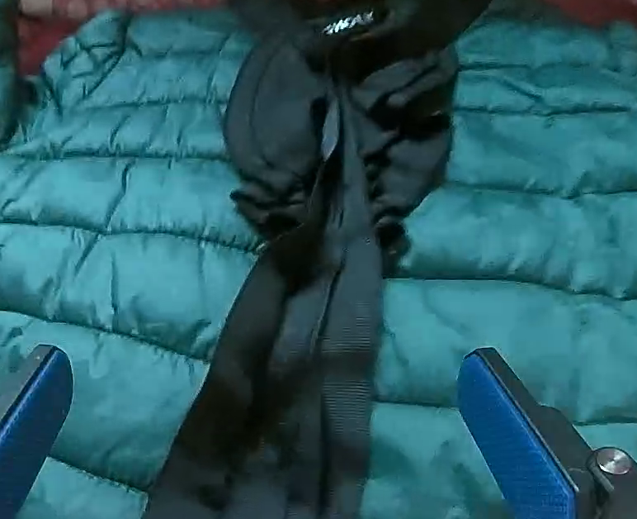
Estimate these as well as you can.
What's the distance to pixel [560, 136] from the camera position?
Depth: 21.8 centimeters.
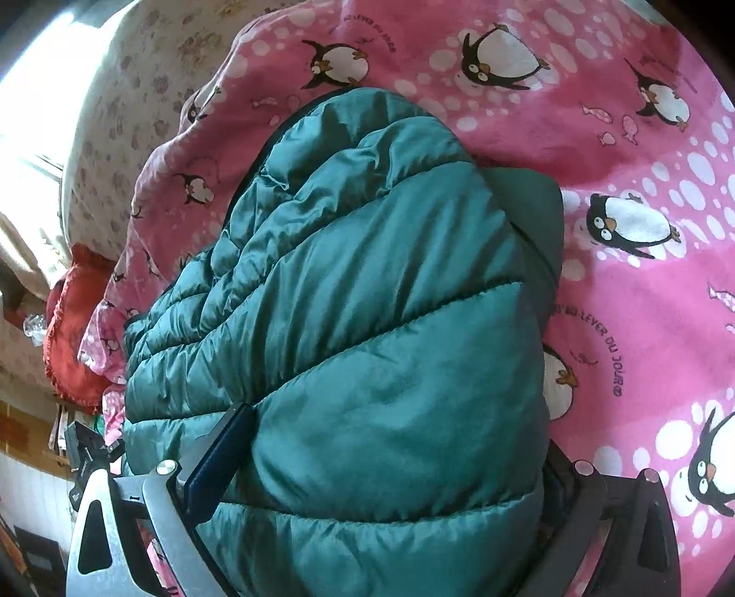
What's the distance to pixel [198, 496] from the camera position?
Depth: 6.2 centimeters.
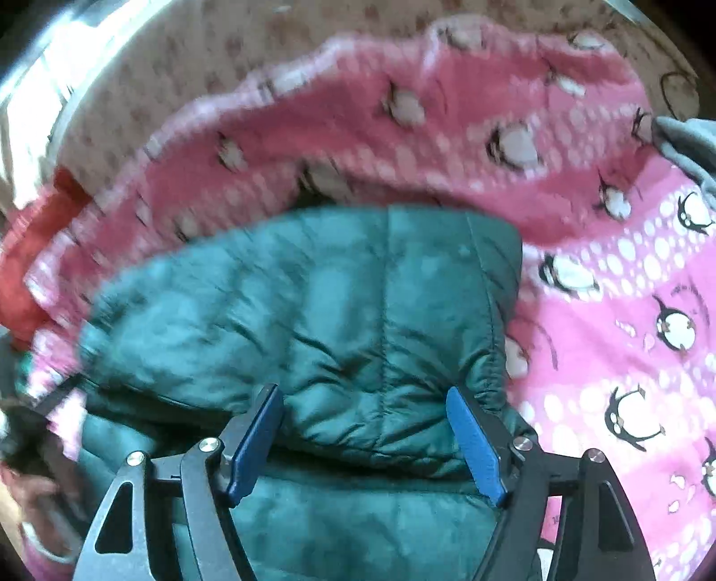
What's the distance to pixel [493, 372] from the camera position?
Depth: 11.7 centimeters.
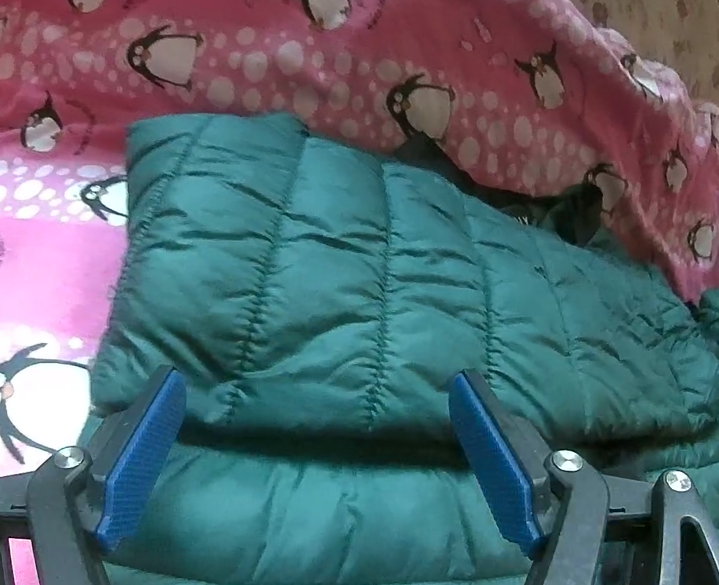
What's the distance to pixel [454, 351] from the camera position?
Depth: 15.5 centimeters.
